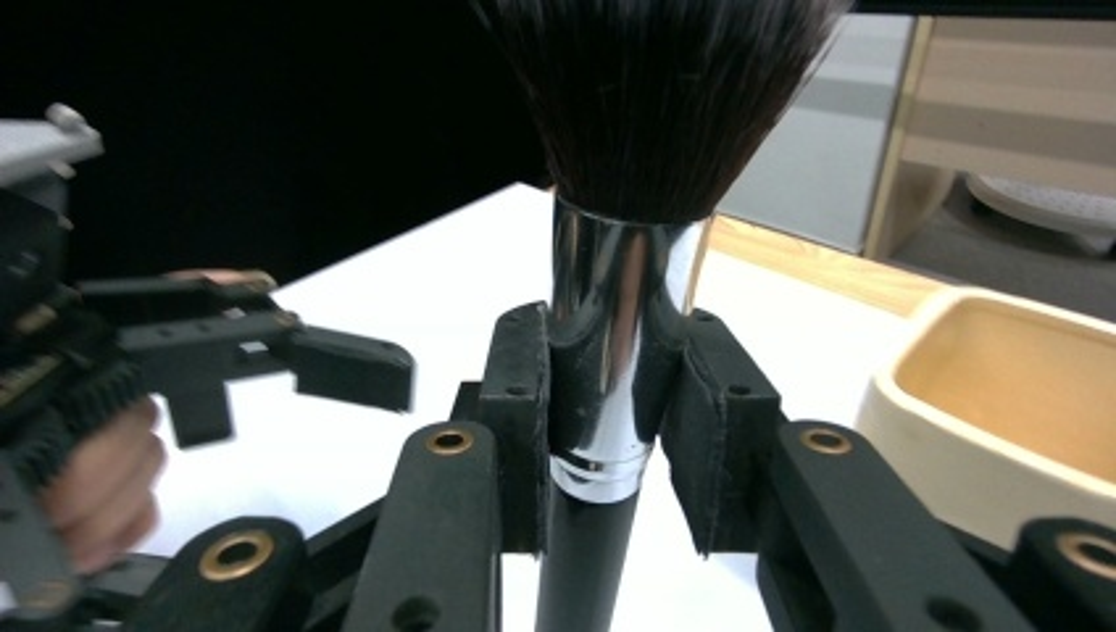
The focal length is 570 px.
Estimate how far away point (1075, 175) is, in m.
1.114
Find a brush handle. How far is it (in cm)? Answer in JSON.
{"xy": [590, 527], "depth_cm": 10.7}
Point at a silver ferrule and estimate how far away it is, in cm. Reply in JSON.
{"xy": [625, 262], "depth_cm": 7.6}
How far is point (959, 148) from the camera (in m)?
1.227
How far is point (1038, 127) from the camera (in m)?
1.117
